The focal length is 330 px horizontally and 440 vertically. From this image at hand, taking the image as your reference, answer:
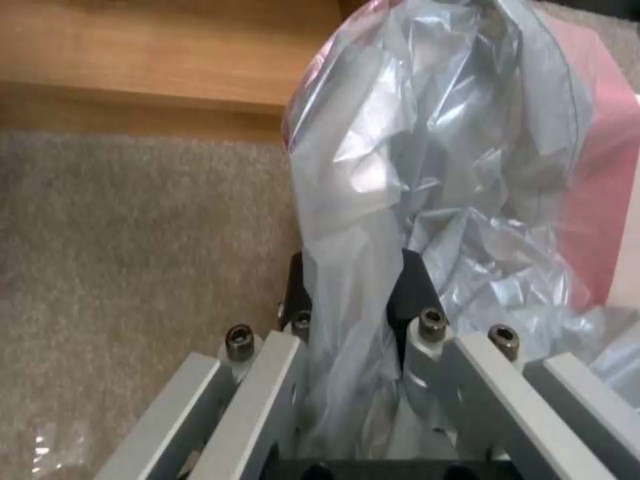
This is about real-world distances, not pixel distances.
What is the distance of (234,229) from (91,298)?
0.474ft

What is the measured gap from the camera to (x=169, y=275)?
0.335 meters

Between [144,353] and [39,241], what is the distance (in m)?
0.133

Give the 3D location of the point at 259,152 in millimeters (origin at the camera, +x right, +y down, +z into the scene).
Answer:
(-74, -80, 400)

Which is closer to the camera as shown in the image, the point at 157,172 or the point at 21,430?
the point at 21,430

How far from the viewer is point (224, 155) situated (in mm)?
387

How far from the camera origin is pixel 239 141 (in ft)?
1.283

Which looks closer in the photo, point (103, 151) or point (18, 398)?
point (18, 398)

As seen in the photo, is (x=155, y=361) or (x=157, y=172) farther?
(x=157, y=172)

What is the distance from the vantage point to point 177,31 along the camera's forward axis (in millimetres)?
344

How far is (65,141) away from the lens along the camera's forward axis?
344 mm

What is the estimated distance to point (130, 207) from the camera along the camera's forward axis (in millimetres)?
346

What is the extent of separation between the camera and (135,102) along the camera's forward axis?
324mm

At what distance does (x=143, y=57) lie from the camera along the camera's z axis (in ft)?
1.067

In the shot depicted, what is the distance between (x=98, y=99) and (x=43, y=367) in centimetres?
19.2

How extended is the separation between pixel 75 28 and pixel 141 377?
260 mm

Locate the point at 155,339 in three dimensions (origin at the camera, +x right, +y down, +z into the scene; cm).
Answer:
(-16.0, 7.2, 31.4)
